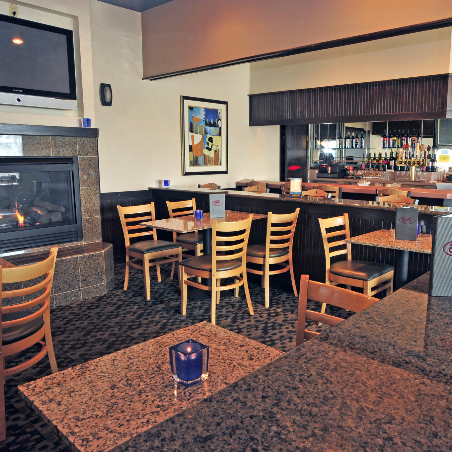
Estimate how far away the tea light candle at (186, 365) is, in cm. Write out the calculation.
Opposite edges: (188, 339), (188, 386)
Physical size ~ 12.7 cm
Apparent size = 386 - 339 = 47 px
Focal length ~ 430 px
Distance from the camera = focal length * physical size / apparent size = 430 * 12.7 / 47 = 116.2 cm
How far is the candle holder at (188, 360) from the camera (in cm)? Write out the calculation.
Opposite edges: (189, 339), (189, 386)
Physical size ~ 12.7 cm
Apparent size = 386 - 339 = 47 px
Distance from the camera = focal length * physical size / apparent size = 430 * 12.7 / 47 = 116.2 cm
